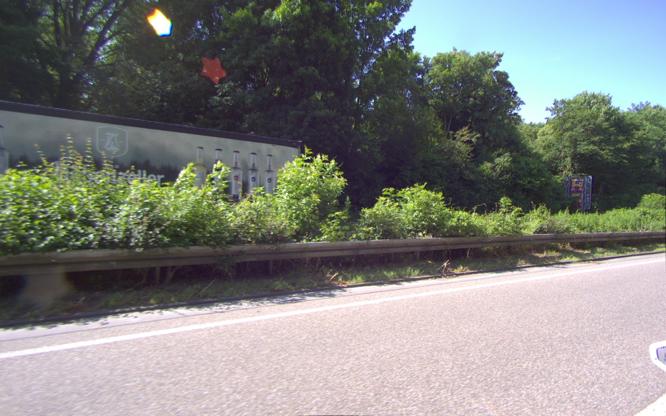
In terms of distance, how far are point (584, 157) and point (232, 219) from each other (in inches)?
2282

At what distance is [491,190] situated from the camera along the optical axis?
37.1 m

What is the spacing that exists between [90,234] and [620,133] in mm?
66080

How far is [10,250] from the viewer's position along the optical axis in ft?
14.9

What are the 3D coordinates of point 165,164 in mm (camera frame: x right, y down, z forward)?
(-6047, -1591, 12147)

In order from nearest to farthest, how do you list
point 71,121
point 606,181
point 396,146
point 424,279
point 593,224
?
1. point 424,279
2. point 71,121
3. point 593,224
4. point 396,146
5. point 606,181

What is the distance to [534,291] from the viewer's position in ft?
21.0

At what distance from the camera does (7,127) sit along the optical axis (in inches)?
393

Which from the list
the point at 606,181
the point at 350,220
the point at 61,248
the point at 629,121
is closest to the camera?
the point at 61,248

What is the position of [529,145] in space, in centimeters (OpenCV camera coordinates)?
(3430, -1112, 6044)

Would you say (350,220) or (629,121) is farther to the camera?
(629,121)

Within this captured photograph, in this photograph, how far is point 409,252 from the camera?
930cm

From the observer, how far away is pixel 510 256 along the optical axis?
1016cm

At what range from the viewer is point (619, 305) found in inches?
222

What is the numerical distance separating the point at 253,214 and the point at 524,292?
5.28 meters

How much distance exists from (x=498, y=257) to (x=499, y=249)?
103 cm

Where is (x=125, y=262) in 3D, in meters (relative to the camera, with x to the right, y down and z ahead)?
(-3.22, 0.77, 5.24)

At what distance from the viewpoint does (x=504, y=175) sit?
36.8m

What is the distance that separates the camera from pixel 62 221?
16.6 ft

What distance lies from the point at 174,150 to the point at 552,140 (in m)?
56.9

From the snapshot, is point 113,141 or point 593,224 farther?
point 593,224

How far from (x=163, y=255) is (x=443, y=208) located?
23.9ft
